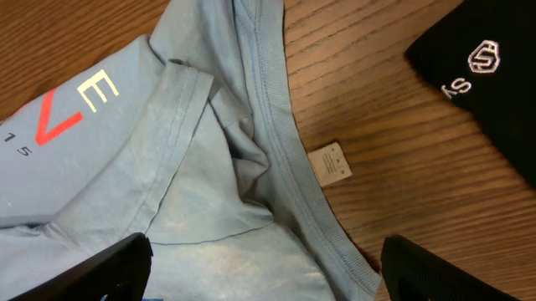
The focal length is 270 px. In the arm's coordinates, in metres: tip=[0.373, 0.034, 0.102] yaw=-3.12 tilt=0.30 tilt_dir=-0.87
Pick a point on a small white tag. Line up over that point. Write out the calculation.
Small white tag: at (332, 170)
Spot straight below the gripper: (295, 168)
Offset right in the picture ≈ 0.026 m
Offset up in the picture ≈ 0.000 m
Picture right, in the arm's axes = (cos(yaw), sin(yaw)) = (cos(-3.12), sin(-3.12)) = (-1.000, -0.022)
Picture up, in the arm's axes = (-sin(yaw), cos(yaw)) = (0.022, -1.000)
Move = offset right × picture right + offset up × picture up = 0.026 × (-1.000, -0.022) + 0.000 × (0.022, -1.000) = (-0.026, -0.001) m
Target = tip + move = (0.373, 0.034) + (-0.026, -0.001) = (0.347, 0.033) m
Distance to move = √((-0.026)² + (-0.001)²) = 0.026 m
Already lined up (within 0.02 m)? 0.026 ≥ 0.02, so no
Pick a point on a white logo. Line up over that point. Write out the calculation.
White logo: at (484, 59)
Spot straight below the gripper: (295, 168)
Offset right in the picture ≈ 0.105 m
Offset up in the picture ≈ 0.073 m
Picture right, in the arm's axes = (cos(yaw), sin(yaw)) = (cos(-3.12), sin(-3.12)) = (-1.000, -0.022)
Picture up, in the arm's axes = (-sin(yaw), cos(yaw)) = (0.022, -1.000)
Move = offset right × picture right + offset up × picture up = 0.105 × (-1.000, -0.022) + 0.073 × (0.022, -1.000) = (-0.103, -0.075) m
Target = tip + move = (0.373, 0.034) + (-0.103, -0.075) = (0.270, -0.041) m
Distance to move = √((-0.103)² + (-0.075)²) = 0.127 m
Already lined up (within 0.02 m)? 0.127 ≥ 0.02, so no
